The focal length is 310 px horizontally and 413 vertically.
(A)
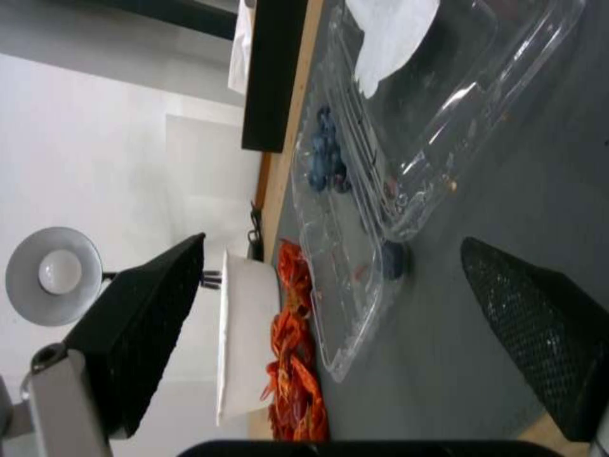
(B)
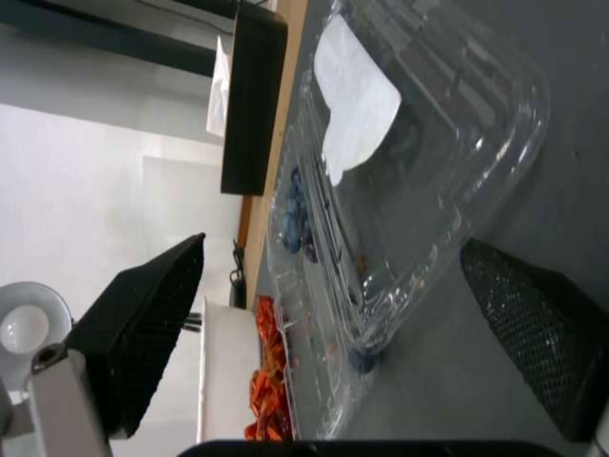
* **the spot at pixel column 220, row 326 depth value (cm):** 47.7
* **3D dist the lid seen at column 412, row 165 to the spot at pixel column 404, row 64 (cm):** 4.5
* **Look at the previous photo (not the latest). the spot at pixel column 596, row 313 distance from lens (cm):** 7.5
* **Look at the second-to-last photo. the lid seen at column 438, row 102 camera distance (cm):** 16.7
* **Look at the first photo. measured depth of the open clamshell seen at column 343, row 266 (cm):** 27.2
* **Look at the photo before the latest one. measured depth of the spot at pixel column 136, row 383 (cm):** 7.7
